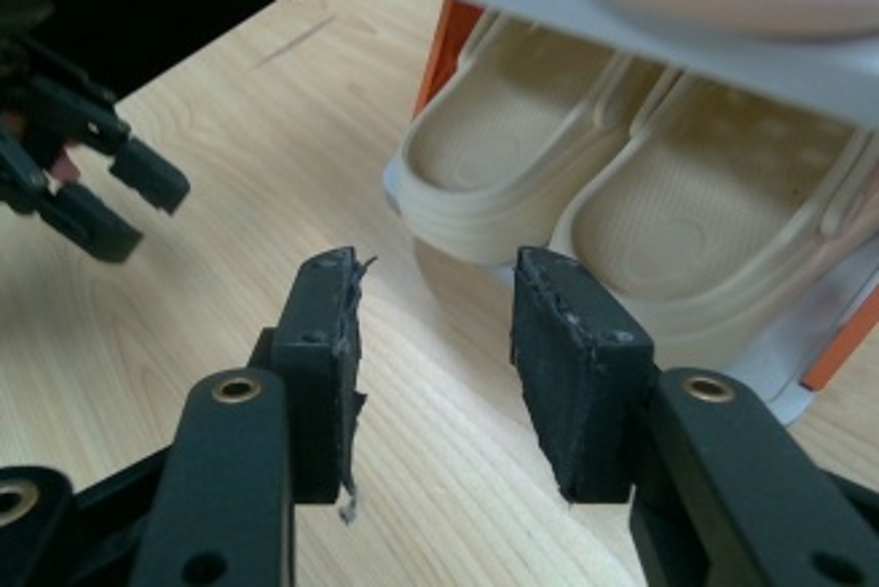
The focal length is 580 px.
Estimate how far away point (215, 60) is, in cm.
49.8
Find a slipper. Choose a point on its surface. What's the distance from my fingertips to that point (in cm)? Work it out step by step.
Where the fingertips would meet: pixel (436, 298), depth: about 11.2 cm
Slipper: pixel (743, 191), depth: about 24.9 cm
Ahead = object depth - fingertip depth = 24.9 - 11.2 = 13.7 cm
Right of the fingertips: about 14.3 cm
Down from the fingertips: about -3.8 cm
Total distance = sqrt(ahead^2 + right^2 + down^2) = sqrt(13.7^2 + 14.3^2 + (-3.8)^2) = 20.2 cm
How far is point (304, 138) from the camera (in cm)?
41.0
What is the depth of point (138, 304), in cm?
35.5
